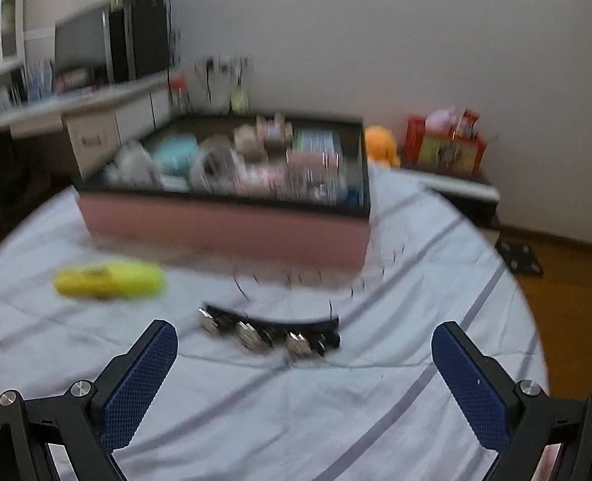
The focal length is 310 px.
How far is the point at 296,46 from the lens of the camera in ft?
3.708

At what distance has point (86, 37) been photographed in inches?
39.93

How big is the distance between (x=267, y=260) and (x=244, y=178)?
9.6 centimetres

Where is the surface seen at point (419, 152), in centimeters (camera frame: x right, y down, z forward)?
(49.5, -35.3, 112.4)

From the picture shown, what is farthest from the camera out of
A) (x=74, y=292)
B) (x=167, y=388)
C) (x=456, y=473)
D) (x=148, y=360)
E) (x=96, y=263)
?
(x=96, y=263)

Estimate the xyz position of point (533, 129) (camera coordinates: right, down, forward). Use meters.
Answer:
(1.178, -0.552, 1.104)

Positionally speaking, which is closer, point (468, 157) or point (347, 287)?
point (347, 287)

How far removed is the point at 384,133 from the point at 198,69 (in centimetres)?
91.8

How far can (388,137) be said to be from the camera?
41.73 inches

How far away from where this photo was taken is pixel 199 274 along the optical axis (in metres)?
0.229

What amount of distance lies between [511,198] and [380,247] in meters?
1.567

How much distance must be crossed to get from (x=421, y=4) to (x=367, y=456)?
1434mm

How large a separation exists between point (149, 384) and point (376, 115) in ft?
4.563

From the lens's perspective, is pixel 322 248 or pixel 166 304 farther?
pixel 322 248

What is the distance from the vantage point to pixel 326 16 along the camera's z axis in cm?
102.7

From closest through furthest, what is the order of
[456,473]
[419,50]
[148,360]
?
[148,360]
[456,473]
[419,50]

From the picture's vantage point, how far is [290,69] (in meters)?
1.199

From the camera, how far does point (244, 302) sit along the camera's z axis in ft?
0.685

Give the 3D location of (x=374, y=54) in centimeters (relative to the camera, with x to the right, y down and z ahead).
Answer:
(33.1, -79.4, 109.7)

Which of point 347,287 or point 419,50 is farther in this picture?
point 419,50

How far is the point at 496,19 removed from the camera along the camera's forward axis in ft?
2.787

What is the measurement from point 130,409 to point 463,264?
261 mm

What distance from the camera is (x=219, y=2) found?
103.5 centimetres
